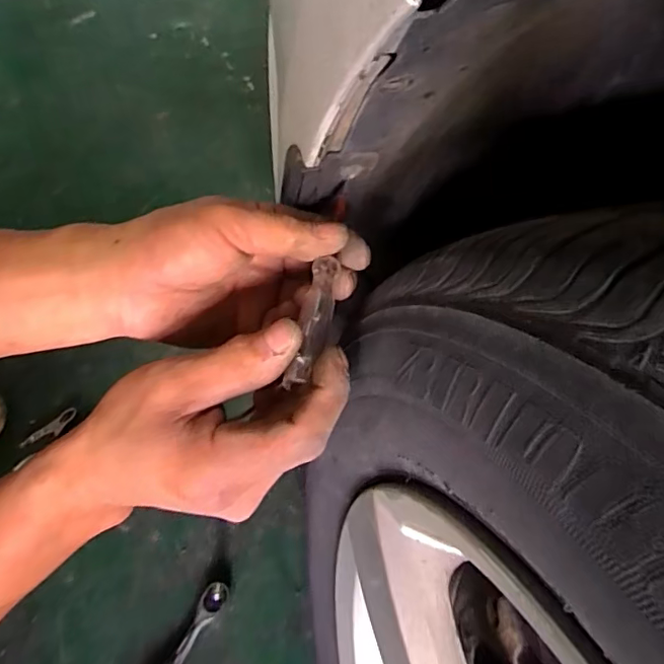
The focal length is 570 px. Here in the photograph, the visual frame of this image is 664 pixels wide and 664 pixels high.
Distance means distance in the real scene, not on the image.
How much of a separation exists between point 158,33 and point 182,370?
1271 millimetres

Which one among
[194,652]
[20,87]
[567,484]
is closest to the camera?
[567,484]

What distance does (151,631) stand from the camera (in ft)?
1.83

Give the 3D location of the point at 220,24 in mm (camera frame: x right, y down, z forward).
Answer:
(-259, -709, 1270)

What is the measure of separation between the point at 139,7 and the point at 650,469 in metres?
1.54

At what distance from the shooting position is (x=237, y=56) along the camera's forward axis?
1.19 metres

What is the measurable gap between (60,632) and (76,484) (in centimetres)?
39.4

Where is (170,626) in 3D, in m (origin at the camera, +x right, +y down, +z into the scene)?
(-0.158, 0.287, 0.560)

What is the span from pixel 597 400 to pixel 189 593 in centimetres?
55.2

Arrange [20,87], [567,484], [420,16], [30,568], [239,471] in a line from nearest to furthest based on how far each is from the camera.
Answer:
[567,484] < [420,16] < [239,471] < [30,568] < [20,87]

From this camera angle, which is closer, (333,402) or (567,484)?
(567,484)

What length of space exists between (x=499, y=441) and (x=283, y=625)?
1.642 ft

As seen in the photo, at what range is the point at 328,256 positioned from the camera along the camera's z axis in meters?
0.29

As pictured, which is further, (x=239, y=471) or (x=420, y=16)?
(x=239, y=471)

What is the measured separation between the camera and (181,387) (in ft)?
0.81

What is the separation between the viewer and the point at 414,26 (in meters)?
0.18

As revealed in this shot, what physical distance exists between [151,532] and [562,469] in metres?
0.56

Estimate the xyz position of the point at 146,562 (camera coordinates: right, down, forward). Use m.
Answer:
(-0.195, 0.240, 0.595)

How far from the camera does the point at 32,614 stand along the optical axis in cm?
55.7

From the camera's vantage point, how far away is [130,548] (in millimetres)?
599

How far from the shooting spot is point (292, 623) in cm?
57.9

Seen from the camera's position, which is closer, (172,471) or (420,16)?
(420,16)

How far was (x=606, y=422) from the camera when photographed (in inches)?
5.04
